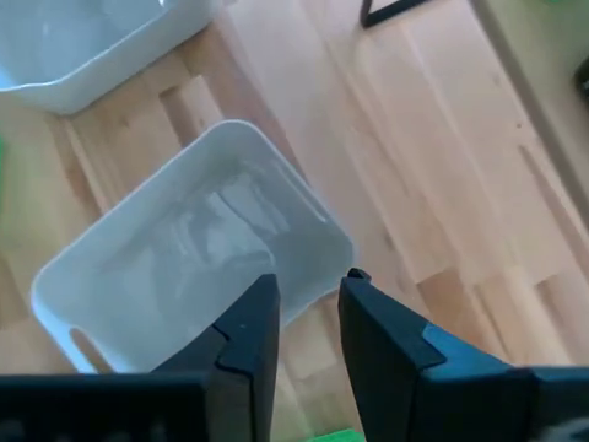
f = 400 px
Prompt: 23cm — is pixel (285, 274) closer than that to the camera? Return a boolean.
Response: false

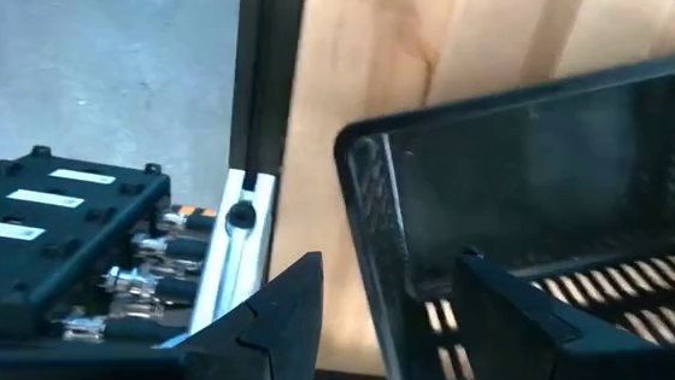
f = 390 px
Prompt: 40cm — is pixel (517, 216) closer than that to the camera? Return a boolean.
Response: true

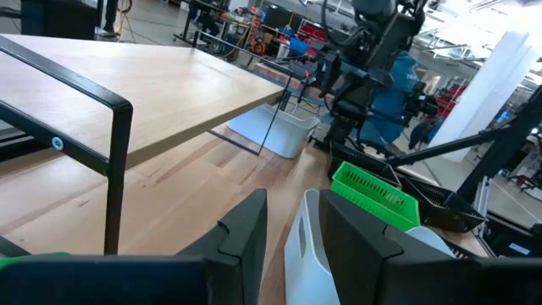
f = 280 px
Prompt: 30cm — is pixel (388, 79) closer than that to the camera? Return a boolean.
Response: false

